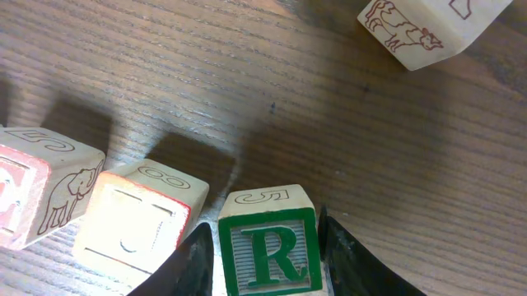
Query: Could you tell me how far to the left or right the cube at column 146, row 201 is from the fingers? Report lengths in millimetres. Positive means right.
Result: -34
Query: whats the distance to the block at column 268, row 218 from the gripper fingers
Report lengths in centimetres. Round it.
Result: 2
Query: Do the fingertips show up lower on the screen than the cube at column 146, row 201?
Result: yes
